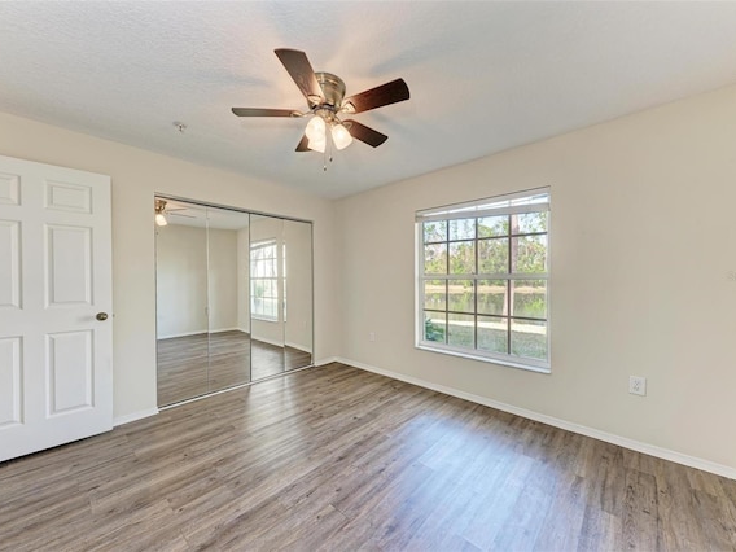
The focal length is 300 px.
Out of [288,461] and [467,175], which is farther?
[467,175]

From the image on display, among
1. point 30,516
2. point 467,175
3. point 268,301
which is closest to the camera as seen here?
point 30,516

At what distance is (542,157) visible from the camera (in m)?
2.61

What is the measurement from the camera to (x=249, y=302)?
353 cm

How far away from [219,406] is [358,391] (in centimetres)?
140

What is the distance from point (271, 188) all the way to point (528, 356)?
3.35 metres

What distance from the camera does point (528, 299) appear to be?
9.11 ft

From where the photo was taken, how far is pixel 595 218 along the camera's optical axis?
2.37m

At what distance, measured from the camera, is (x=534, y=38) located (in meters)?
1.48

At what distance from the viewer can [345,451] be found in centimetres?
214

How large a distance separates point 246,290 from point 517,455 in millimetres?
3068

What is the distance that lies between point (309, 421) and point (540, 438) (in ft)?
6.14

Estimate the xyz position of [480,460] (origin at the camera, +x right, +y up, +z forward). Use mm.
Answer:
(762, -1271, 2061)

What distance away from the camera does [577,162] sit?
244 centimetres

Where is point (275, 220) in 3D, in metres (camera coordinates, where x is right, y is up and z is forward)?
(-1.20, 0.70, 3.76)

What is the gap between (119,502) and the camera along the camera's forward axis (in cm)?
163

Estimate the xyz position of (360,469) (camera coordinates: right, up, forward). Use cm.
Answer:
(-5, -128, 195)

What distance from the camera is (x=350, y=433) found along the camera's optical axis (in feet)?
7.83

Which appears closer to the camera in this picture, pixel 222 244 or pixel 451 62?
pixel 451 62

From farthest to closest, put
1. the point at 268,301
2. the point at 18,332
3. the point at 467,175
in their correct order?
the point at 268,301 → the point at 467,175 → the point at 18,332

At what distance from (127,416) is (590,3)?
4075 mm

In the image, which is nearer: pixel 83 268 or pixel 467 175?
pixel 83 268

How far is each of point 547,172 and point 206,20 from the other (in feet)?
8.56
